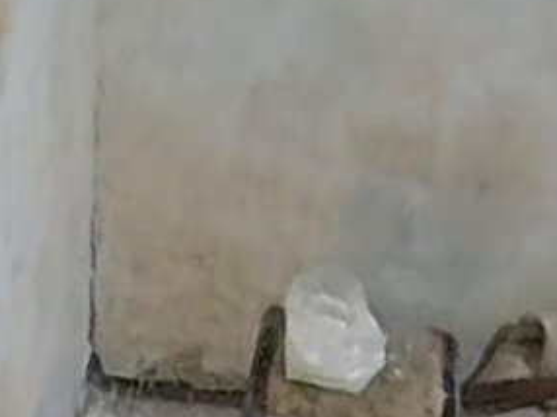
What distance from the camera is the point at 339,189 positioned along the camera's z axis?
5.683 ft

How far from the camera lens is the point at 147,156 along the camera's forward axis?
1707 mm

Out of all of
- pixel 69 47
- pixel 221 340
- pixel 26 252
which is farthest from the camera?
pixel 221 340

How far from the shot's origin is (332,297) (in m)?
1.582

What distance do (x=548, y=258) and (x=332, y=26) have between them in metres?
0.520

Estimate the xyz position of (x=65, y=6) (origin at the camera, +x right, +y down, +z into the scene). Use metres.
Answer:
(-0.278, -0.263, 1.487)

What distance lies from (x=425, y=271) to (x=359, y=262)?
0.109m

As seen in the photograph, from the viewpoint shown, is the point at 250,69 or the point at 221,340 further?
the point at 221,340

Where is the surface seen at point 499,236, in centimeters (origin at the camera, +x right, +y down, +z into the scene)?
(33.7, 4.3, 172.6)

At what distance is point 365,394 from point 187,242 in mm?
449

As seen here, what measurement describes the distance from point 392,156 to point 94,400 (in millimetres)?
665

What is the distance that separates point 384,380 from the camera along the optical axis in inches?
58.66

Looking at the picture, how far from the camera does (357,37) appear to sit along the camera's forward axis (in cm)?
153.0

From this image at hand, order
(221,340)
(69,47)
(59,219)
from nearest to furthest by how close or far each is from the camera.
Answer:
1. (69,47)
2. (59,219)
3. (221,340)

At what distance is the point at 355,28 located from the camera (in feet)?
4.978

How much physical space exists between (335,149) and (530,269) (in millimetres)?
372

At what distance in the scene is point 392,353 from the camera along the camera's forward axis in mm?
1493

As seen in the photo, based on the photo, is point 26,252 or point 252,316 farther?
point 252,316

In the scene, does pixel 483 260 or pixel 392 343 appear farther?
pixel 483 260

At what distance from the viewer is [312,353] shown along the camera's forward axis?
1484 millimetres

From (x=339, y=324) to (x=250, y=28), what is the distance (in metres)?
0.422

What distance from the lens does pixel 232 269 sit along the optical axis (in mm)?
1835

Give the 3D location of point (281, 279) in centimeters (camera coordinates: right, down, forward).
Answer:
(0.5, 11.5, 184.0)
